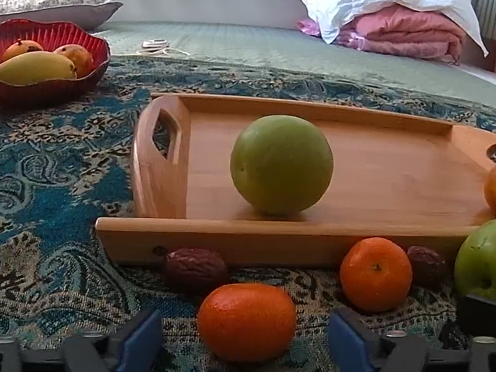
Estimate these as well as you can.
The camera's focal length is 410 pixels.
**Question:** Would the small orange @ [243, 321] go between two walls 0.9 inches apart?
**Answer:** No

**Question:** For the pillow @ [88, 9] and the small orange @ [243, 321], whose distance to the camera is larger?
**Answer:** The pillow

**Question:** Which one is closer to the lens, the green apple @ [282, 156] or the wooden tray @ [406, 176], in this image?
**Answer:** The green apple

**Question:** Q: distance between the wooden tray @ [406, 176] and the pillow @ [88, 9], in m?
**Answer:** About 1.259 meters

